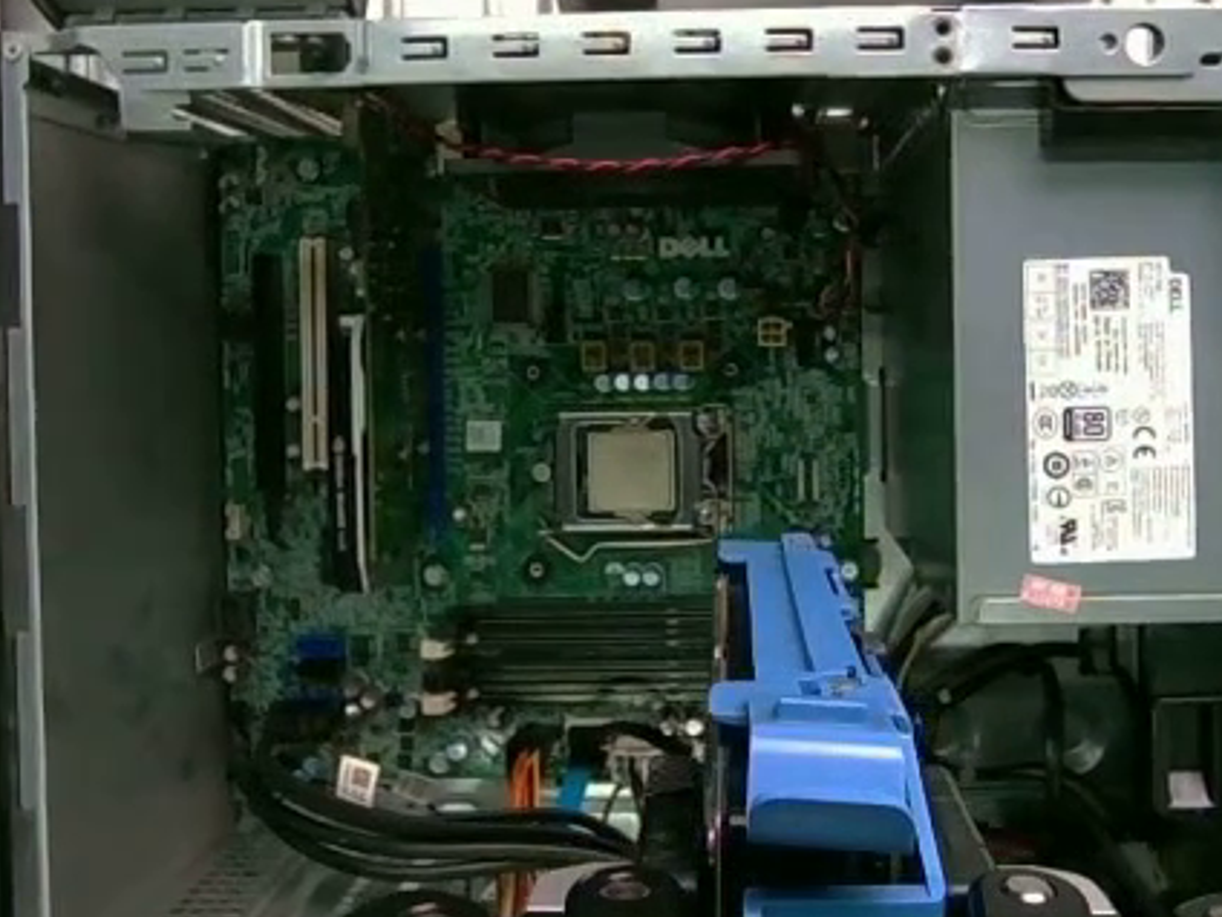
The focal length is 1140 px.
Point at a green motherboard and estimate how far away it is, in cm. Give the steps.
Location: (514, 387)
Opposite edges: (226, 460), (860, 445)
Apparent span = sqrt((860 - 226)^2 + (460 - 445)^2) = 634 px
Real span ≈ 24.0 cm
Distance = focal length * real span / apparent span = 1140 * 24.0 / 634 = 43.2 cm
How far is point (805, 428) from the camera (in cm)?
43.2
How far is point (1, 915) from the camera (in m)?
0.278
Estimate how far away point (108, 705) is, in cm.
35.1
